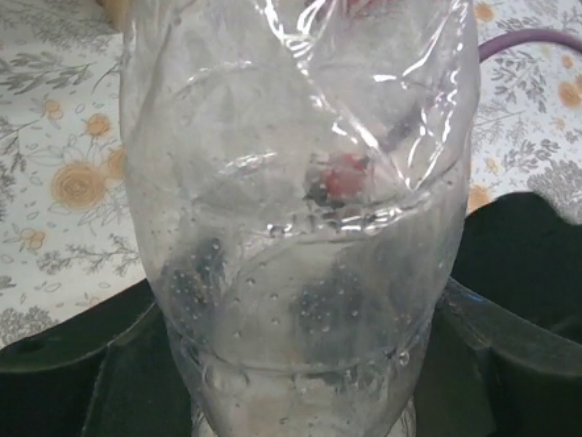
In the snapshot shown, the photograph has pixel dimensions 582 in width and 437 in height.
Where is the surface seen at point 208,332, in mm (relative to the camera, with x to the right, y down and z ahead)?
(-15, 20, 95)

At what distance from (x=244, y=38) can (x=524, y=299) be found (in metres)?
0.143

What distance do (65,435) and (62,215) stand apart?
1.233 feet

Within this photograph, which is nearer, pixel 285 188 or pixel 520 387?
pixel 520 387

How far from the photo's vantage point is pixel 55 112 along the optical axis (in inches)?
16.66

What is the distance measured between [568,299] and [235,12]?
14.8cm

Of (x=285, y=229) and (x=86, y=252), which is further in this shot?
(x=86, y=252)

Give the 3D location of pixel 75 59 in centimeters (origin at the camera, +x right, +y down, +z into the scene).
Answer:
(-18.4, -13.6, 43.9)

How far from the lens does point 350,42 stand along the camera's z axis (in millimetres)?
87

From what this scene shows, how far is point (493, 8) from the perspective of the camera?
65.3 cm

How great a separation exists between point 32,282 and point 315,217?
1.184 ft

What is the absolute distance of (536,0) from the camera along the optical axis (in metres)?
0.691

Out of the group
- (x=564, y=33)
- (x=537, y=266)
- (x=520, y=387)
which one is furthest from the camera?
(x=564, y=33)

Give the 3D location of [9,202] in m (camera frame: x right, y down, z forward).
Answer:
(-0.212, -0.013, 0.395)

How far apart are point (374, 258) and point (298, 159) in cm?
2.2

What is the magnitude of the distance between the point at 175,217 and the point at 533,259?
14.4 cm

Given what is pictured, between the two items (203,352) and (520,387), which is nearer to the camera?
(520,387)

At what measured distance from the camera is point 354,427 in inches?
4.03

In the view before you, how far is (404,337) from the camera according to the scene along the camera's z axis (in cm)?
9.9

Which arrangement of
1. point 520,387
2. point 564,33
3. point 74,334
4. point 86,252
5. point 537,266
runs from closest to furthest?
1. point 520,387
2. point 74,334
3. point 537,266
4. point 86,252
5. point 564,33

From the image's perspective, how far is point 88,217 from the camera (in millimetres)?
413

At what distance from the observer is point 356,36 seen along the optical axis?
0.285 feet

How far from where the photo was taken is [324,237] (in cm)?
8.8
